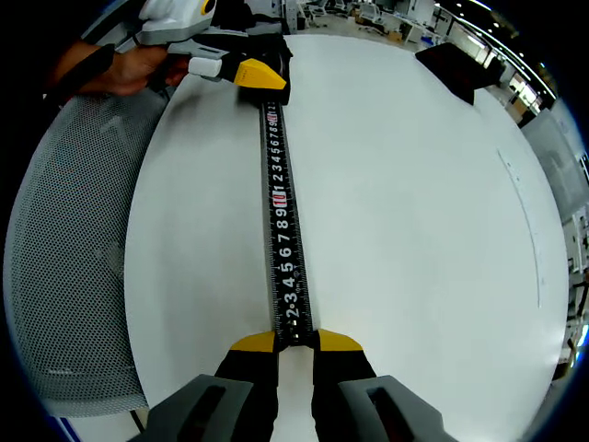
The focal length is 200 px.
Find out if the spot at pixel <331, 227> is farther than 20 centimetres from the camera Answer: No
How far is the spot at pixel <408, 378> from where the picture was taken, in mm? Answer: 109 millimetres
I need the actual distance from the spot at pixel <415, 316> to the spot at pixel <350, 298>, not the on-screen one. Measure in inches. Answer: 2.3 inches
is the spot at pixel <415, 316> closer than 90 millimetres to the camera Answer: No
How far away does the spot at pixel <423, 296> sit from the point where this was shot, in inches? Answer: 5.1 inches
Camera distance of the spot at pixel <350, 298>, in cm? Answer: 13.0 centimetres
